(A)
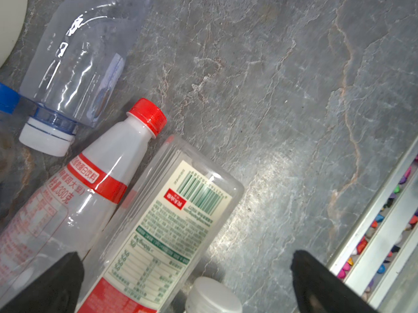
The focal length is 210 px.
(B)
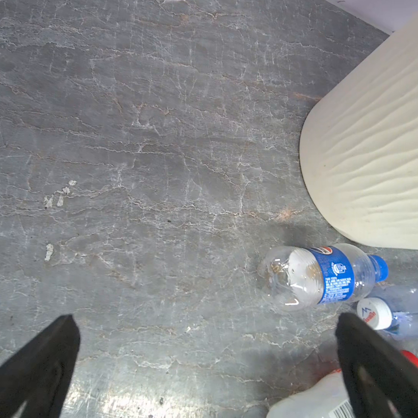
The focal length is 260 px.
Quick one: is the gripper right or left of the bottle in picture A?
Right.

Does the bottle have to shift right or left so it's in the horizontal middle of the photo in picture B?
Left.

